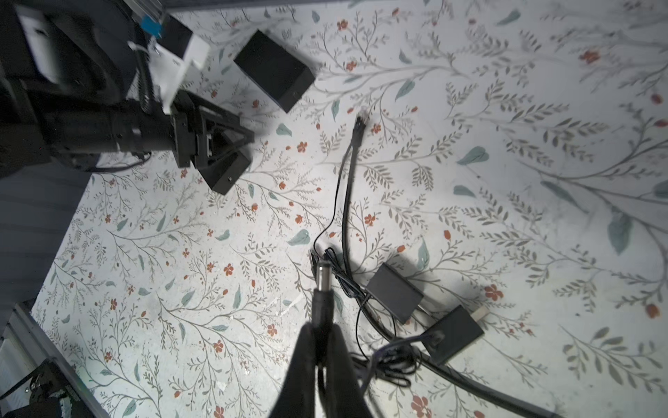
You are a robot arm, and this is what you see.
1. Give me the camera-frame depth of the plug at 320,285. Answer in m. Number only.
0.087
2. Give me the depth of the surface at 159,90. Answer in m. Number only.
0.273
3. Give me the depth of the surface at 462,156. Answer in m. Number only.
0.266
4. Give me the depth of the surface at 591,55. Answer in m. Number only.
0.242
